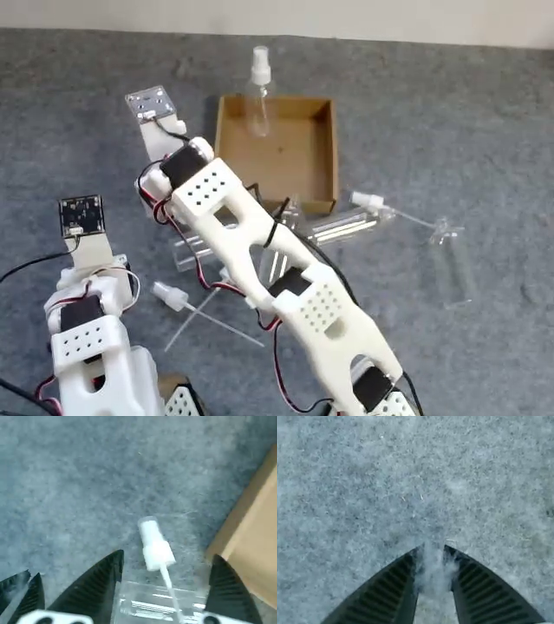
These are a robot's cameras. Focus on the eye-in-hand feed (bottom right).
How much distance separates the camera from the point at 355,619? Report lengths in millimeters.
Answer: 91
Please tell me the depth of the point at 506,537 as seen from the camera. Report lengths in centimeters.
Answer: 13.9
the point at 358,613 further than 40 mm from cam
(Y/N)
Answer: Y
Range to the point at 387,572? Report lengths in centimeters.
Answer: 11.5
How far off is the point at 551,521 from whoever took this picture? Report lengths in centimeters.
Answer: 13.5
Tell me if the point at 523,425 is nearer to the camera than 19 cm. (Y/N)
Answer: Y
